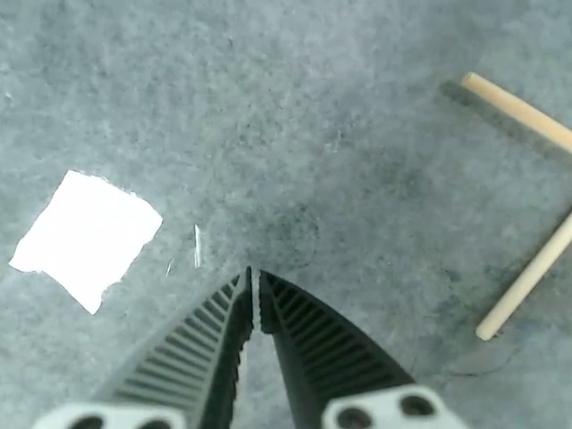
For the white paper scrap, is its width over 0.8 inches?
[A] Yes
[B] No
A
